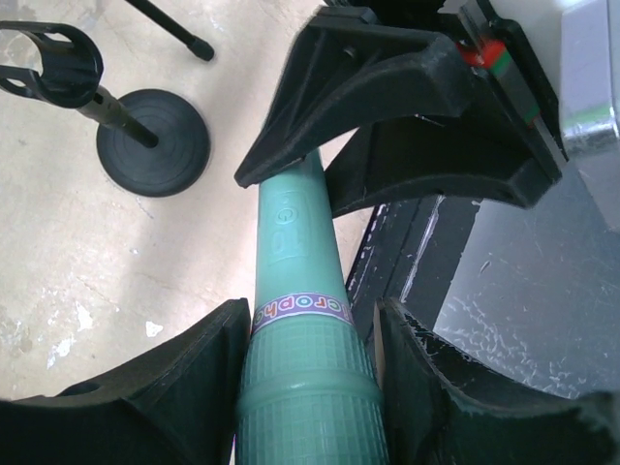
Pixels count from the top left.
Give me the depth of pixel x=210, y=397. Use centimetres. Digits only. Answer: 10.3
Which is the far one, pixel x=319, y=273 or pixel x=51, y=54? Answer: pixel x=51, y=54
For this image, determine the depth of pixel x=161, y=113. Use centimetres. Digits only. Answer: 43.9
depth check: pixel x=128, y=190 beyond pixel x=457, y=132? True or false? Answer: true
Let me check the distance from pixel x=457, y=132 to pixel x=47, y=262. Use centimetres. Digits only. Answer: 44.5
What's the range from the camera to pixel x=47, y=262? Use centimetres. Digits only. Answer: 44.8
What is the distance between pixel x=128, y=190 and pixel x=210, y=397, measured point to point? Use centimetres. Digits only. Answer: 39.0
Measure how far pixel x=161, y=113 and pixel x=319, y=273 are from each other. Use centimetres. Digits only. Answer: 36.1
